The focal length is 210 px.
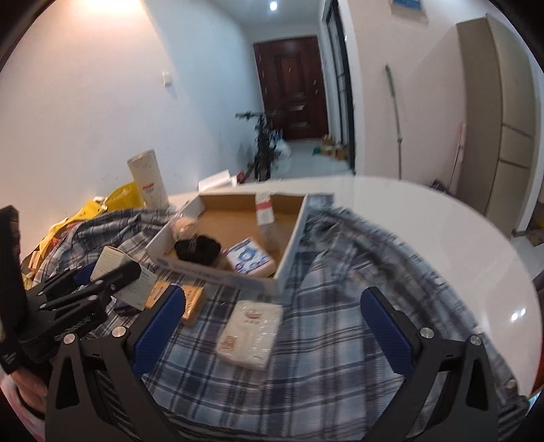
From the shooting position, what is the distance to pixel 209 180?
1498 millimetres

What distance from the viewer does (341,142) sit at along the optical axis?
9.386 ft

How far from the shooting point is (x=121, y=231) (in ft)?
1.287

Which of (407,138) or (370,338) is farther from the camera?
(407,138)

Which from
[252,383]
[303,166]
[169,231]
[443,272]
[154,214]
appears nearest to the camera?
[252,383]

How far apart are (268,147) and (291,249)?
2.400 metres

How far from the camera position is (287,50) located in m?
2.841

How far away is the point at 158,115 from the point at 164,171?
14.44 inches

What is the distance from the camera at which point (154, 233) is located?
1.378 ft

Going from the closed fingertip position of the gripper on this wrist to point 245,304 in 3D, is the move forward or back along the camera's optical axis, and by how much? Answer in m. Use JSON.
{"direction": "forward", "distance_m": 0.097}

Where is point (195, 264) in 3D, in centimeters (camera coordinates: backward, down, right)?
(-26.8, 5.0, -10.3)

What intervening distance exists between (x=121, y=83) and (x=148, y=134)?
368 millimetres

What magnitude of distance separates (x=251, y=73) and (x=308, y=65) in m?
1.112

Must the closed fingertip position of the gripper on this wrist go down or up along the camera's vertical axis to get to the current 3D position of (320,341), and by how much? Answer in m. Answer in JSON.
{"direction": "down", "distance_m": 0.083}

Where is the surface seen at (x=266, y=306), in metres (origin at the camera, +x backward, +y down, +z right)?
(-0.219, 0.087, -0.006)

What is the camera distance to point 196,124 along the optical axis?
56.92 inches

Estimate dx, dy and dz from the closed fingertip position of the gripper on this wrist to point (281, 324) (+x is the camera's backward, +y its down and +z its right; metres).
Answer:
(-0.078, 0.067, 0.010)

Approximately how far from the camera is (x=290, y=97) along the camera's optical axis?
343.1 cm

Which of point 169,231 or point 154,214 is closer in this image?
point 169,231

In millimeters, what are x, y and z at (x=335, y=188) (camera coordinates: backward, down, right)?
(-482, -92, 155)

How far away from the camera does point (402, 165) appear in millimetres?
1301

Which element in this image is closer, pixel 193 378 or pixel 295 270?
pixel 193 378

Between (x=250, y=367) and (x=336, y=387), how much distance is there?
0.282ft

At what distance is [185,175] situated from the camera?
1.360m

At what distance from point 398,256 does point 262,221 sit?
0.193m

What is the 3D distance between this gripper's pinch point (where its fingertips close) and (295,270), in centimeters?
16.3

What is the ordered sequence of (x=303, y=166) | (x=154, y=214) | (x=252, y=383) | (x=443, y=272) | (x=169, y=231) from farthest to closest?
(x=303, y=166) → (x=154, y=214) → (x=169, y=231) → (x=443, y=272) → (x=252, y=383)
